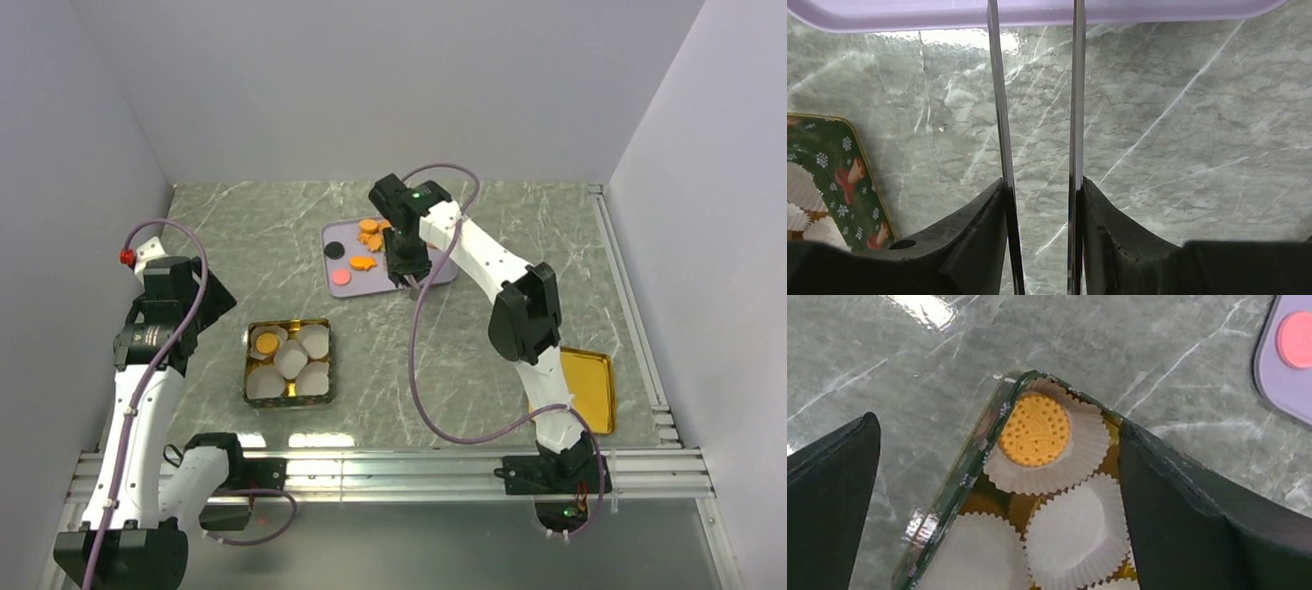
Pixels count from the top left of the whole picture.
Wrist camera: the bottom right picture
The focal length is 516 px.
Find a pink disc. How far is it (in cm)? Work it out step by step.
Pixel: (1301, 340)
Edges: (1301, 312), (1301, 369)
Size in pixels = 369 − 312 = 57 px
True size ≈ 4.4 cm
Depth = focal length × true size / size in pixels = 516 × 4.4 / 57 = 39.8 cm
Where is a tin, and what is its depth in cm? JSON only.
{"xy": [942, 525], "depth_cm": 29.4}
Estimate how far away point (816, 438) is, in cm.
31.9
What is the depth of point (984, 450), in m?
0.30
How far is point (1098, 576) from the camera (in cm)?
33.4
